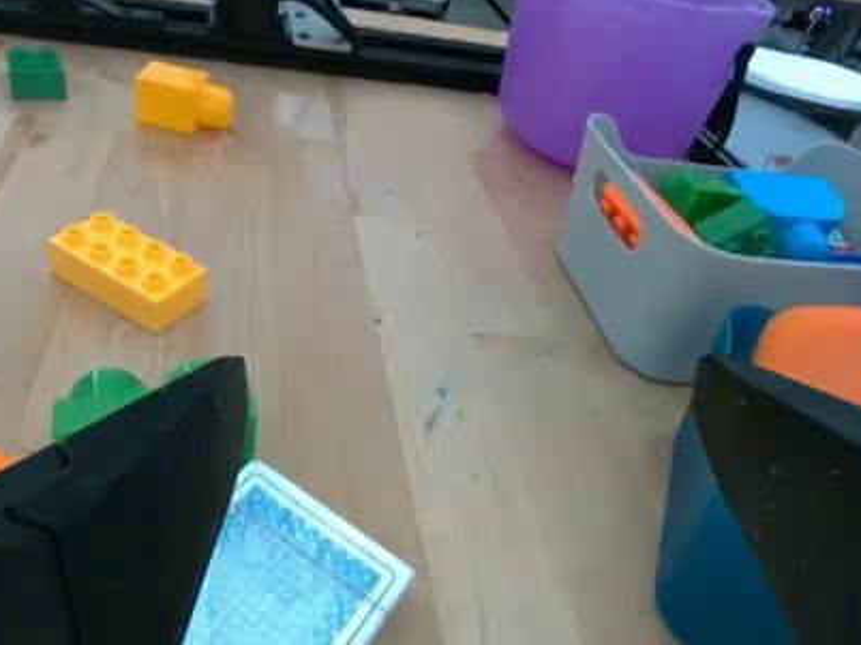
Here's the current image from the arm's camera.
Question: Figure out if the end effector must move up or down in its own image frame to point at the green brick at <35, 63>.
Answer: up

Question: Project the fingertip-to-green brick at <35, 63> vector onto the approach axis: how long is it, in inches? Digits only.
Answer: 14

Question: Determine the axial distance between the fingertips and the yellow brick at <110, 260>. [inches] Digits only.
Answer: 7

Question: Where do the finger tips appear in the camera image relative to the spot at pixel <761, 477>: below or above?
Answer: Above.

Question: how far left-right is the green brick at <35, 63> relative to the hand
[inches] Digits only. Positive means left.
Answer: +10

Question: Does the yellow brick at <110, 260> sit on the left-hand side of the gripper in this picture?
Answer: Yep.

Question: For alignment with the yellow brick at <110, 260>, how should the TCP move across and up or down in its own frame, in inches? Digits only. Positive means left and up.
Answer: [+5, -2]

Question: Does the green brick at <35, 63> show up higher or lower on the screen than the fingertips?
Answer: Higher.

